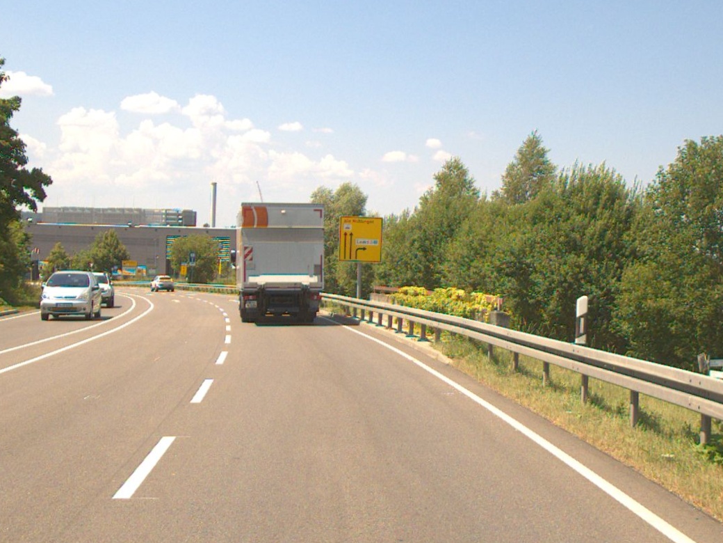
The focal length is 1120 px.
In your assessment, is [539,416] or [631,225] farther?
[631,225]

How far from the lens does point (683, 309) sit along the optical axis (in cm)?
3692

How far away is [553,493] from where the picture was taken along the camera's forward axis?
797cm

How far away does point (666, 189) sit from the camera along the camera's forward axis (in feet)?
125

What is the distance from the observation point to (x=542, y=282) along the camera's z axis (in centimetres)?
4630

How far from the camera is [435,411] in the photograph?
1274 cm

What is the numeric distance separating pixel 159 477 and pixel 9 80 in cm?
5041

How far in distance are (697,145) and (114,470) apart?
33.5 m

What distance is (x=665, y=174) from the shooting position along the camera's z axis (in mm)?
38955

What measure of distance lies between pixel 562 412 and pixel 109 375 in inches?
292

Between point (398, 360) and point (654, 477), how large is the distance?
11525mm

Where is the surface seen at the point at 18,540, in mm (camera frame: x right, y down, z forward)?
(-1964, 1464, 6416)

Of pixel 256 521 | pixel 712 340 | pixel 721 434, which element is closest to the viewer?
pixel 256 521

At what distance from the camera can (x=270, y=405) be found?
13.0 meters

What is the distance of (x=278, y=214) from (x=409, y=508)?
26.8 meters

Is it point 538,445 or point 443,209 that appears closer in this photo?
point 538,445

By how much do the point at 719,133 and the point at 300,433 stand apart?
3127 centimetres

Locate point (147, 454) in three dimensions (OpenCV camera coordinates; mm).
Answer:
(-1817, 1479, 9503)

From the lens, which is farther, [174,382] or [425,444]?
[174,382]

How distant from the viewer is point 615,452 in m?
9.81

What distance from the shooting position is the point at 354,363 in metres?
19.3

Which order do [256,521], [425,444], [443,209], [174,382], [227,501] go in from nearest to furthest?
[256,521] < [227,501] < [425,444] < [174,382] < [443,209]

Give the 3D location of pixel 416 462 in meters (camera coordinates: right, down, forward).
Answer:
(0.45, 1.50, 9.24)
